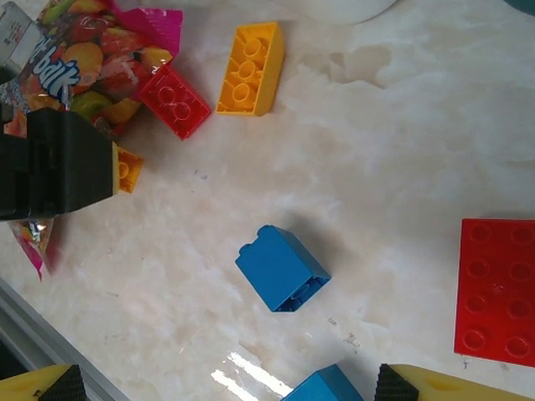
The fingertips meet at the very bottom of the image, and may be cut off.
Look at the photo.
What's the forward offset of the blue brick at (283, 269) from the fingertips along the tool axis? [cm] Roughly 12.3 cm
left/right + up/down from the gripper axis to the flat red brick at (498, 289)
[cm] 12.0 cm to the right; 2.9 cm down
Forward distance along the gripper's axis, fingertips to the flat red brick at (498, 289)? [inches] Roughly 3.2 in
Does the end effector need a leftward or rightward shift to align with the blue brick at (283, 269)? Right
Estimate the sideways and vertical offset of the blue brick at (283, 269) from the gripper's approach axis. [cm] 2.9 cm to the right; 4.3 cm down
